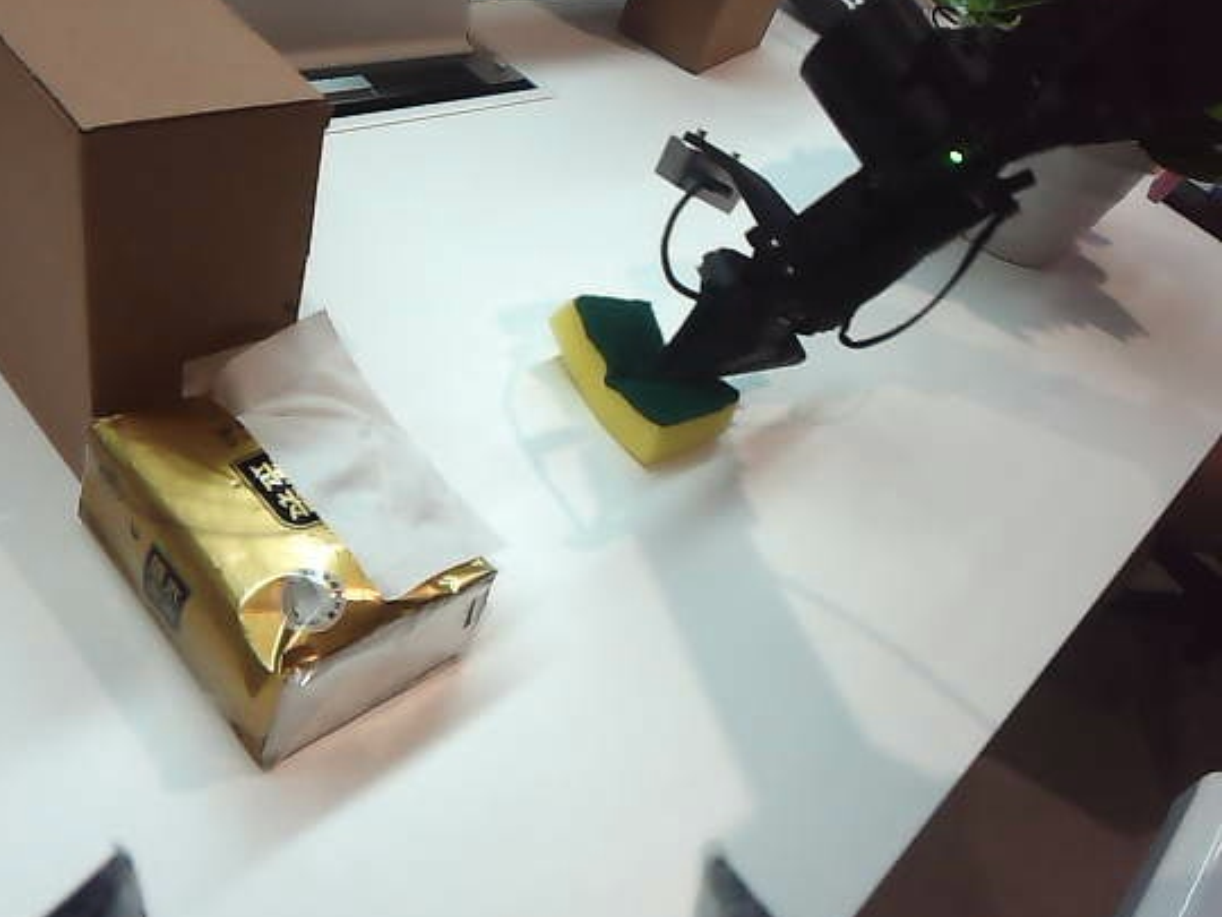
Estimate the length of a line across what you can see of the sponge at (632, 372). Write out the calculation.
Physical span ≈ 10.8 cm
Edges: (566, 306), (702, 442)
Span in pixels = √((702 − 566)² + (442 − 306)²) = 192 px
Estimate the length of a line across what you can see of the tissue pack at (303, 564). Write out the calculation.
Physical span ≈ 13.9 cm
Edges: (187, 401), (395, 693)
Span in pixels = √((395 − 187)² + (693 − 401)²) = 359 px
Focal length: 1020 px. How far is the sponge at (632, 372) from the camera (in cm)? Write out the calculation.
Depth = focal length × physical span / span in pixels = 1020 × 10.8 / 192 = 57.4 cm
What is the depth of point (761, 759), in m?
0.440
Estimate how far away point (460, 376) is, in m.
0.563
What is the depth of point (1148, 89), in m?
0.410
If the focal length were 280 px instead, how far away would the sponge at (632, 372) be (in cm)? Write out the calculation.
Depth = focal length × physical span / span in pixels = 280 × 10.8 / 192 = 15.8 cm
